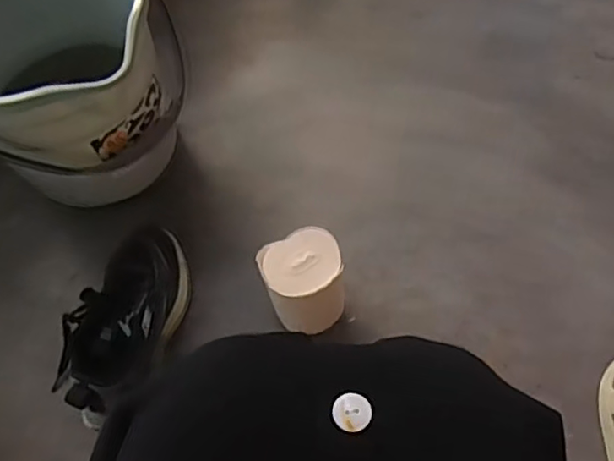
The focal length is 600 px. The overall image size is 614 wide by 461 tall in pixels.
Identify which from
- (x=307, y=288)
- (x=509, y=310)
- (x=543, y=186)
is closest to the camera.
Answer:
(x=307, y=288)

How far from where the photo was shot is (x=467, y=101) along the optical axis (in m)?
0.95

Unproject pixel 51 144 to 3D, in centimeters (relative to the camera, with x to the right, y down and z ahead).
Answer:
(-30.1, -10.2, 74.7)

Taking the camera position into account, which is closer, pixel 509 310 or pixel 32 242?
pixel 509 310

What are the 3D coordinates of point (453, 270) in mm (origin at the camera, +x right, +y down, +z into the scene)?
(203, 54, 814)

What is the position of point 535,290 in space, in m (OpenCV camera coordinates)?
(0.305, 0.080, 0.778)

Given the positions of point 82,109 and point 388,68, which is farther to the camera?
point 388,68

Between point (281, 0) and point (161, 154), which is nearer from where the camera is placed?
point (161, 154)

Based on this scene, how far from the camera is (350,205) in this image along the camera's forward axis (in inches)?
35.38

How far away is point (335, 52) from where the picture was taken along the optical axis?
3.368 ft

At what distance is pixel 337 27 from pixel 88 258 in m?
0.56

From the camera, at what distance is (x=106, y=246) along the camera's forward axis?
2.877 feet

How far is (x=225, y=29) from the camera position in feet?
3.40

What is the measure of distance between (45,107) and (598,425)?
0.74m

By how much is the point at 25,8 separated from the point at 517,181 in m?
0.71

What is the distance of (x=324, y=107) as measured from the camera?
3.214ft

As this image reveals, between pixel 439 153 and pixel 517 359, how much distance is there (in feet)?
1.10

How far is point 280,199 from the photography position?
36.14 inches

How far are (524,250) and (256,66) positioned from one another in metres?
0.52

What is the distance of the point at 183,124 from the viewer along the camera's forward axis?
0.96 metres

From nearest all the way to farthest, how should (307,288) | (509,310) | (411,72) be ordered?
(307,288), (509,310), (411,72)

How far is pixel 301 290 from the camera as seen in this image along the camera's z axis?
67.6 centimetres

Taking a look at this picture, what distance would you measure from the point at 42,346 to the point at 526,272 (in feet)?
2.08
